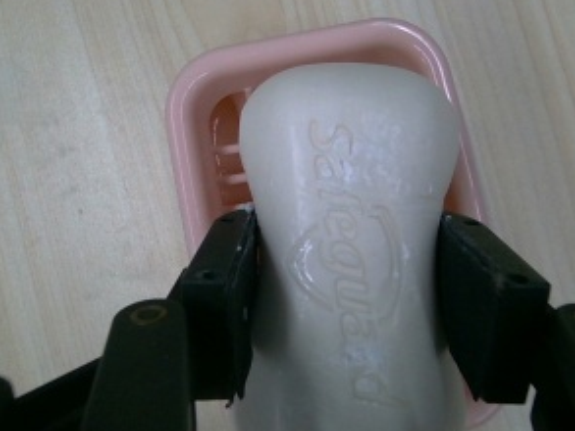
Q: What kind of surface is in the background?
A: A light wood-grain surface.
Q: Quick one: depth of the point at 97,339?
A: 15.4 centimetres or so.
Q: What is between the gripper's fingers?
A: A white bar of soap.
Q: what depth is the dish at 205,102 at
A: It's 12.4 centimetres away.
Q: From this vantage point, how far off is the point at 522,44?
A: The camera is 15.4 centimetres from the point at 522,44.
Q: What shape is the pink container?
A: It is a rectangle with rounded corners.
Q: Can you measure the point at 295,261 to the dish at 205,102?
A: I get 6.8 centimetres.
